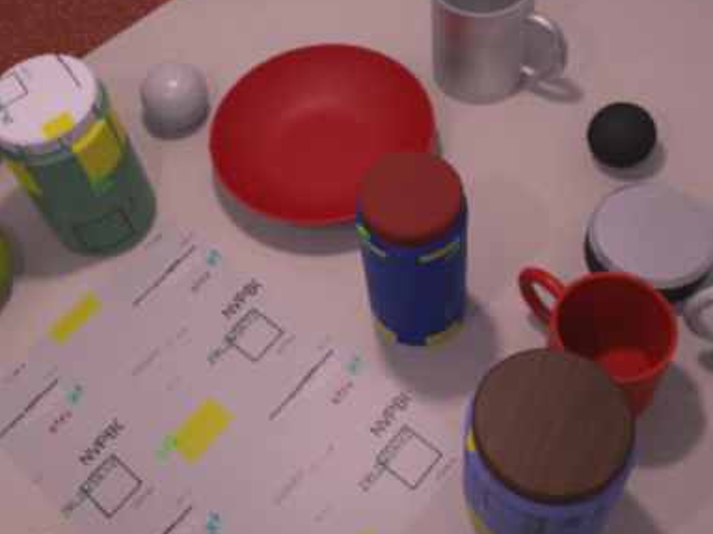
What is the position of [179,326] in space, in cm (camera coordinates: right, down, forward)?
(-13.1, 4.4, 68.5)

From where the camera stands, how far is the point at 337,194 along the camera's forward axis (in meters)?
0.727

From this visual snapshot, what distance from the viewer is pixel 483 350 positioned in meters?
0.656

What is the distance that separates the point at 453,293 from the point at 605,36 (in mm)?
314

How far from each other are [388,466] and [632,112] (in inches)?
12.15

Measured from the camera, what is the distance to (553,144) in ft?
2.419

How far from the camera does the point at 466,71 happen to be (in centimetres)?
73.1

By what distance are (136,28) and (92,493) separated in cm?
43.3

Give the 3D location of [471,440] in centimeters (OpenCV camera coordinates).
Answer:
(6.2, 9.3, 51.3)

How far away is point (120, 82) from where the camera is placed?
81.2 cm

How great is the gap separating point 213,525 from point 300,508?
5.8 cm

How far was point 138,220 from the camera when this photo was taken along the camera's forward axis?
0.707 m

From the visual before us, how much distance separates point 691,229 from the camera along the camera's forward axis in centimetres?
64.9

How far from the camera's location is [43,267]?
72.2cm

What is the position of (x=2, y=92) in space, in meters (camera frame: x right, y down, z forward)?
(-0.242, -0.120, 0.618)

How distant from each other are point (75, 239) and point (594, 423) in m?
0.402

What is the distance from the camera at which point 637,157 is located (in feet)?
2.265
